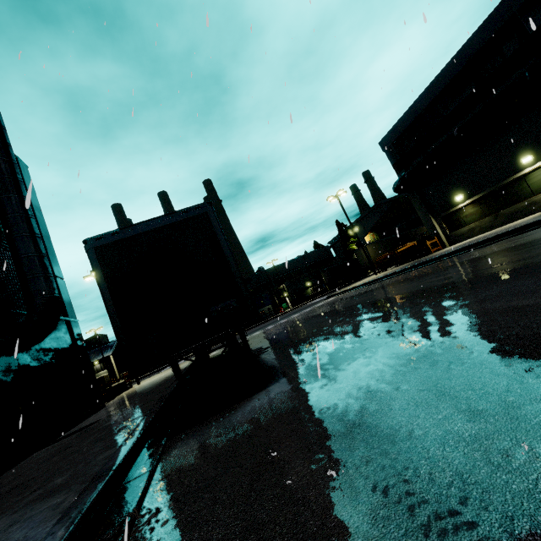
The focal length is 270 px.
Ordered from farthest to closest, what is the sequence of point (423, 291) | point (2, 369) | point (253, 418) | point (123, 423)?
point (2, 369) → point (423, 291) → point (123, 423) → point (253, 418)

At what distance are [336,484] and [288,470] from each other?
0.55 metres

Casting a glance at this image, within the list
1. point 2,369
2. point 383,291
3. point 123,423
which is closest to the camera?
point 123,423

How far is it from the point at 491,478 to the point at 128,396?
16.8 metres

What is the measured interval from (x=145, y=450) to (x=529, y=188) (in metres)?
22.5

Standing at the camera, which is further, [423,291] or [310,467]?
[423,291]

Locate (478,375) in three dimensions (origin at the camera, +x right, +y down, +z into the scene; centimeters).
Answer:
(191, 97, 249)

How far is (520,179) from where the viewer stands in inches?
647

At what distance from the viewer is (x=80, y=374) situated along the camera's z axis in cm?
1357

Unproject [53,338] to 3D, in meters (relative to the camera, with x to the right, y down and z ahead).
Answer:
(-9.96, 3.13, 12.43)

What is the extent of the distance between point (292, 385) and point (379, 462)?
2.80m

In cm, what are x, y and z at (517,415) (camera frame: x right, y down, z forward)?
(166, 98, 182)

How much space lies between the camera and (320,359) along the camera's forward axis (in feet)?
18.2

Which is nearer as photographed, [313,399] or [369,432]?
[369,432]

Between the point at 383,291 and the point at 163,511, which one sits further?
the point at 383,291

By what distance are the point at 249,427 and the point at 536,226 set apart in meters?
13.9

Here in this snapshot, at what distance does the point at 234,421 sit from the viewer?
416cm

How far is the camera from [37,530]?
2.69 meters

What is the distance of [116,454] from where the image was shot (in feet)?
13.4

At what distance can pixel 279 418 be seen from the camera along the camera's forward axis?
11.5 ft

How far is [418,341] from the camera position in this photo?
405 centimetres

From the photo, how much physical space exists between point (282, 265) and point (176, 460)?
2295 inches

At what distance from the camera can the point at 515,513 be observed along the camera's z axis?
1.25 m
